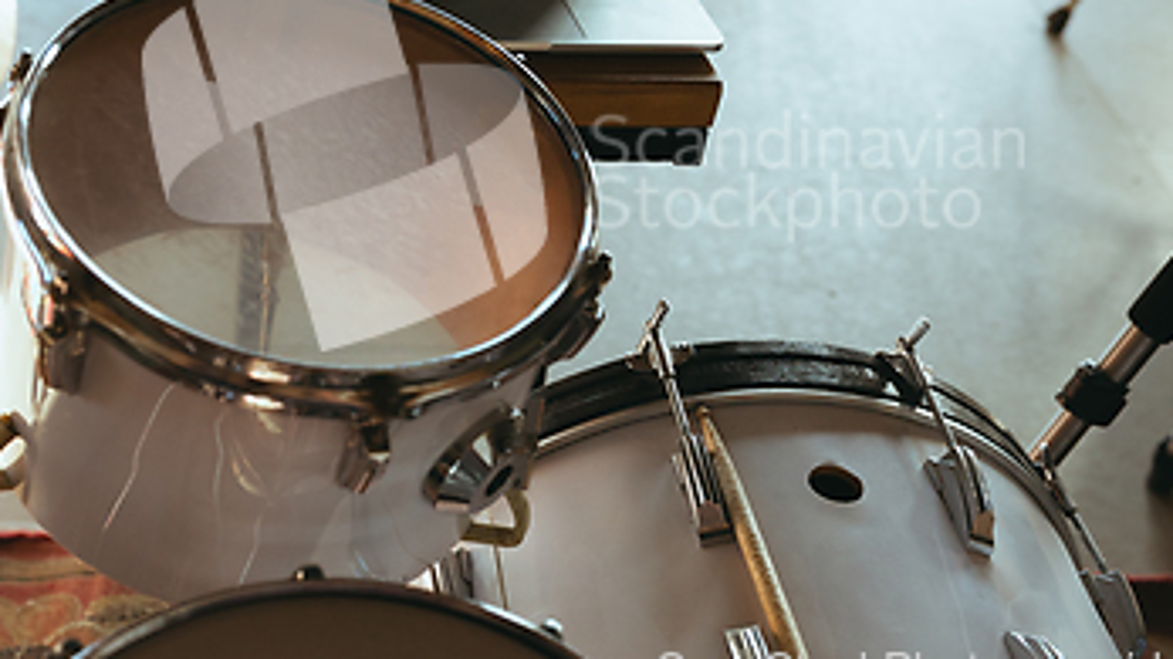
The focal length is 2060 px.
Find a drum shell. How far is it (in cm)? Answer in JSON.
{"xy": [238, 413], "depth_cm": 107.9}
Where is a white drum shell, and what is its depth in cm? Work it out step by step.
Position in the image: (812, 545)
Opposite edges: (481, 552), (1083, 593)
Span in pixels = √((1083 − 481)² + (593 − 552)²) = 603 px
True span ≈ 36.6 cm
Depth = focal length × true span ÷ span in pixels = 2060 × 36.6 ÷ 603 = 125.0 cm
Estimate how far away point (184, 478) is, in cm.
111.4
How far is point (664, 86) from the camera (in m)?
1.60
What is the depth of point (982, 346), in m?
2.08
